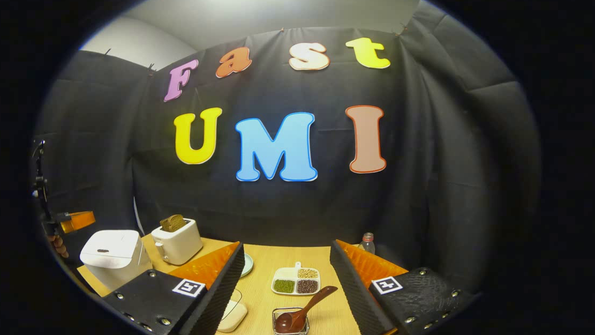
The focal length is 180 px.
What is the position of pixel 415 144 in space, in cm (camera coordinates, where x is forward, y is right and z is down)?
(59.5, 49.8, -11.3)

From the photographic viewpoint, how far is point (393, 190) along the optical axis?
64.4 centimetres

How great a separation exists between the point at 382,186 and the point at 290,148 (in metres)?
0.420

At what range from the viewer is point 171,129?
774mm

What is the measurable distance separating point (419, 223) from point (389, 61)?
875mm

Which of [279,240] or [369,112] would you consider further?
[279,240]

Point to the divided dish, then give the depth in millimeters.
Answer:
[295,281], 460 millimeters

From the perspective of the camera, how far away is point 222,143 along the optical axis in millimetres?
744

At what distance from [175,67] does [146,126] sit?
0.522 metres

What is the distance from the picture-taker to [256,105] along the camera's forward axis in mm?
719

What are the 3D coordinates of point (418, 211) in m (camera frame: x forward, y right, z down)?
(0.575, 0.516, 0.202)

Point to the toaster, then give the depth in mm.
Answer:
(177, 239), 488 mm

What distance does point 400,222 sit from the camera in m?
0.625

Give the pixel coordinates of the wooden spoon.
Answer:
(300,312)

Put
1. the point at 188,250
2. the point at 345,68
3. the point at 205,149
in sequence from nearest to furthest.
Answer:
the point at 188,250 < the point at 345,68 < the point at 205,149

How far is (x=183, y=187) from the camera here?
771 millimetres

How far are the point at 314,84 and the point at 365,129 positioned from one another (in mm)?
314

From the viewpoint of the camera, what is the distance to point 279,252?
675 millimetres

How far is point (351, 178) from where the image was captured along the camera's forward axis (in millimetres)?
664

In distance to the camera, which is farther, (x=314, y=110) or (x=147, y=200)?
(x=147, y=200)
